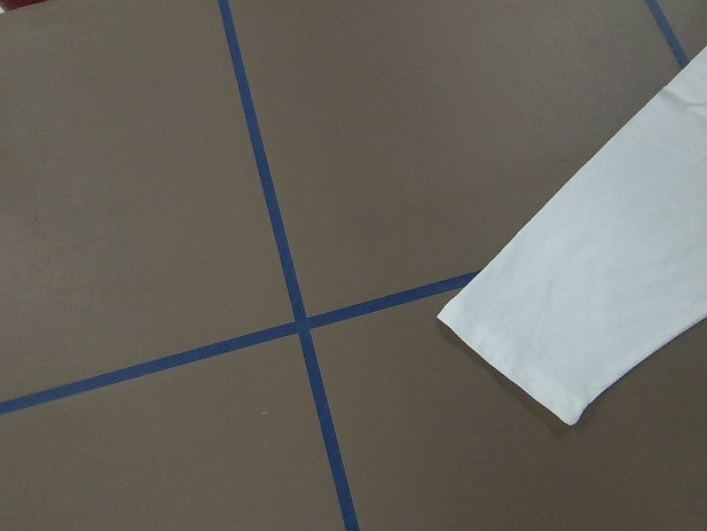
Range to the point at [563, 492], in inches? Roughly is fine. 16
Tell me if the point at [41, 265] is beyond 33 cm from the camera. yes
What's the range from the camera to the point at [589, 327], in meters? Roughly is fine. 0.43
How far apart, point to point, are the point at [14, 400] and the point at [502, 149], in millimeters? 465
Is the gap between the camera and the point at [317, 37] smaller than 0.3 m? no
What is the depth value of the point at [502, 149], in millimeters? 477
